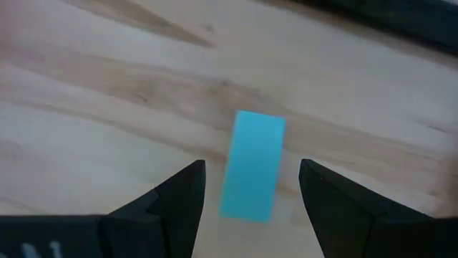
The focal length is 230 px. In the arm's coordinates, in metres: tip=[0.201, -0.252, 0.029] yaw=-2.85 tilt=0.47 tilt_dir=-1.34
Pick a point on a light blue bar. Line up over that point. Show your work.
Light blue bar: pixel (252, 165)
Going straight down, the gripper lands at: (248, 167)
Error right in the picture ≈ 0.002 m
Error up in the picture ≈ 0.001 m
Picture right, in the arm's axes = (cos(yaw), sin(yaw)) = (cos(-2.85), sin(-2.85)) = (-0.958, -0.287)
Picture up, in the arm's axes = (-sin(yaw), cos(yaw)) = (0.287, -0.958)
Move = error right * picture right + error up * picture up = 0.002 * (-0.958, -0.287) + 0.001 * (0.287, -0.958) = (-0.002, -0.002) m
Goal = tip + move = (0.201, -0.252) + (-0.002, -0.002) = (0.199, -0.254) m
Distance to move = sqrt((-0.002)^2 + (-0.002)^2) = 0.003 m
Lined up before the move (within 0.02 m)? 0.003 < 0.02, so yes
